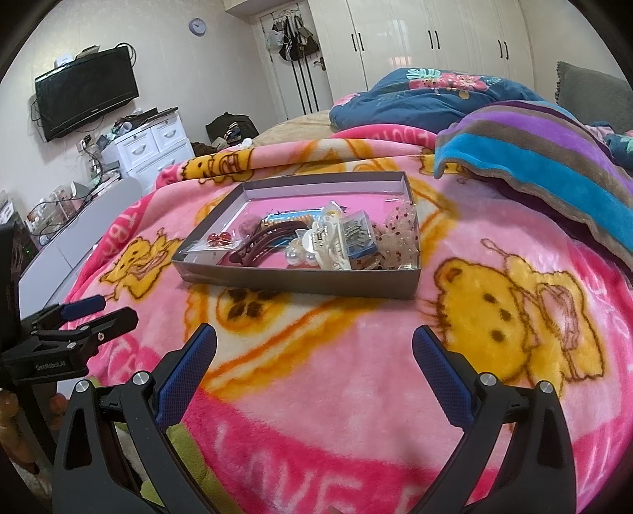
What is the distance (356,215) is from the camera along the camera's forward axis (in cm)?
26.4

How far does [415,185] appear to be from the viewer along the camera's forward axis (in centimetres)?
38.7

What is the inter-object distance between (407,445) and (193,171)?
672 millimetres

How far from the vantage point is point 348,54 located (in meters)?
1.839

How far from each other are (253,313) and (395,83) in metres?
0.692

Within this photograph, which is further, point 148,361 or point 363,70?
point 363,70

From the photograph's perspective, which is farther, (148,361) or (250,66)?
(250,66)

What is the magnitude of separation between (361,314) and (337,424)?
4.12 inches

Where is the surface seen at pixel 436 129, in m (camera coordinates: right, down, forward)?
(0.286, -0.308, 0.459)

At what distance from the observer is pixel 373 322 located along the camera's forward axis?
0.211 m

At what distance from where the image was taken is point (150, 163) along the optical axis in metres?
1.162

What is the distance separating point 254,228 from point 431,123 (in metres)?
0.474

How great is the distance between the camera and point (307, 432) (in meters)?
0.144

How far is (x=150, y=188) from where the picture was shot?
3.888 feet

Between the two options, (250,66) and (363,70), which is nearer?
(363,70)

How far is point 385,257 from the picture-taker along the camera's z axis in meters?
0.232

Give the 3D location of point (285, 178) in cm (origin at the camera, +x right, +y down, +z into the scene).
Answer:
(-5.2, -14.8, 42.1)

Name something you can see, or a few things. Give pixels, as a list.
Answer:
- wall television (87, 99)
